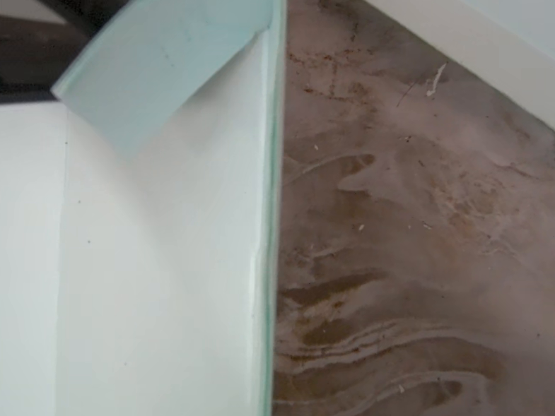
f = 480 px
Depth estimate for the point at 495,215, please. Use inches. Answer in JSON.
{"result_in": 8.1}
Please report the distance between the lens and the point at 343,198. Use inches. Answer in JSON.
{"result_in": 8.3}
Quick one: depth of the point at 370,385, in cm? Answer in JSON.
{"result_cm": 19.0}
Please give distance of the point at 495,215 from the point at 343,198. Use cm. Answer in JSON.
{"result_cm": 6.4}
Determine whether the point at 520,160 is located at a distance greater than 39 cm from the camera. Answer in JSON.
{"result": false}
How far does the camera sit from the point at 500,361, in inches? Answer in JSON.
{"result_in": 7.5}
